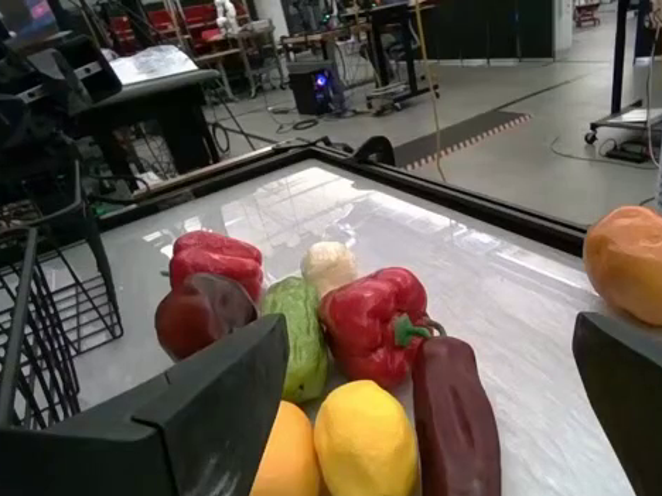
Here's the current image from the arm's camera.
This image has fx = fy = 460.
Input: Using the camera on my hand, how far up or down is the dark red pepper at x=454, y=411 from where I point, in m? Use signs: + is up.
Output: -0.095
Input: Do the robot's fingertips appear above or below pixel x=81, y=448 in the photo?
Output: Above.
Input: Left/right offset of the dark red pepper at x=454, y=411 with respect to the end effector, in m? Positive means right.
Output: 0.022
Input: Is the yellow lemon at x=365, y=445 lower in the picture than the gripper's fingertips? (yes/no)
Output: Yes.
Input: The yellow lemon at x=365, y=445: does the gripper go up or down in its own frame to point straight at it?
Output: down
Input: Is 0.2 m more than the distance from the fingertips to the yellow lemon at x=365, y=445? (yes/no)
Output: Yes.
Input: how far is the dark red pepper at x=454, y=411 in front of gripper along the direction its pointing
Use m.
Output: 0.089
